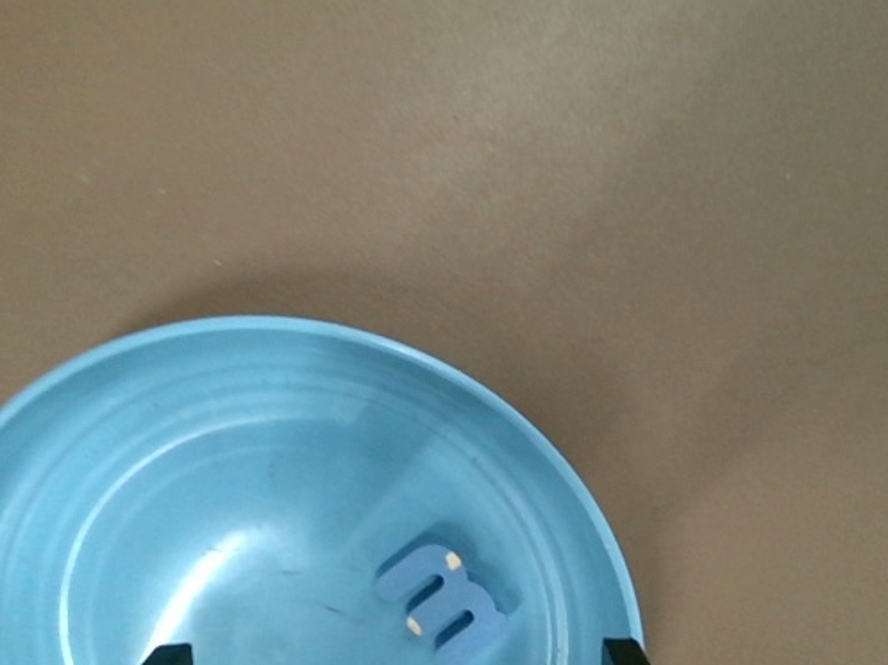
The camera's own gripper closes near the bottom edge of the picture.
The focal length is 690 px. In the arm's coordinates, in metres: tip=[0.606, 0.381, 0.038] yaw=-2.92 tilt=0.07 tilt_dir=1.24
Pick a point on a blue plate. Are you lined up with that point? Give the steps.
Blue plate: pixel (393, 581)
Where the gripper would land: (407, 594)
Error right in the picture ≈ -0.004 m
Error up in the picture ≈ 0.004 m
Picture right, in the arm's axes = (cos(yaw), sin(yaw)) = (cos(-2.92), sin(-2.92)) = (-0.976, -0.220)
Picture up, in the arm's axes = (-sin(yaw), cos(yaw)) = (0.220, -0.976)
Move = error right × picture right + error up × picture up = -0.004 × (-0.976, -0.220) + 0.004 × (0.220, -0.976) = (0.005, -0.003) m
Goal = tip + move = (0.606, 0.381) + (0.005, -0.003) = (0.611, 0.378) m
Distance to move = √(0.005² + (-0.003)²) = 0.006 m
Lined up (within 0.02 m)? 0.006 < 0.02, so yes
